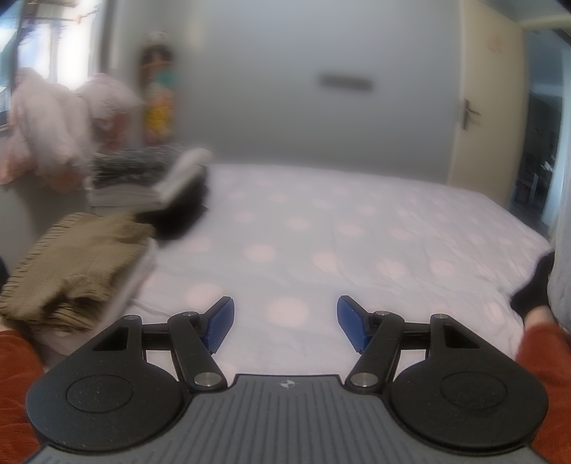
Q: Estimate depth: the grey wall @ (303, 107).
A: 6.0 ft.
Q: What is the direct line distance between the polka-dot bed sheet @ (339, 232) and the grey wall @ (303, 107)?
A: 4.9 ft.
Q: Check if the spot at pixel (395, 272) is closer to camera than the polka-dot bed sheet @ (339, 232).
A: Yes.
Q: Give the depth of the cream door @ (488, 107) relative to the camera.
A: 4.9 ft.
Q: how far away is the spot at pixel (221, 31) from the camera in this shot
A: 5.2 ft.
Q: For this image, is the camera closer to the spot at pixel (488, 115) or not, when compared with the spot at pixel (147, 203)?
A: No.
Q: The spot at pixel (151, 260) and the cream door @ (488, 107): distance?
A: 8.0 ft.
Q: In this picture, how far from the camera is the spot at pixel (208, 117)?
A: 6.3 ft.
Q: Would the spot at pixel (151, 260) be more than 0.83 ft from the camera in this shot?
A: Yes.
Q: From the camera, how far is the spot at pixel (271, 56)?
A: 5.5 ft.
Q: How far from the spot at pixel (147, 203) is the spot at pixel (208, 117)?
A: 5.5 ft.
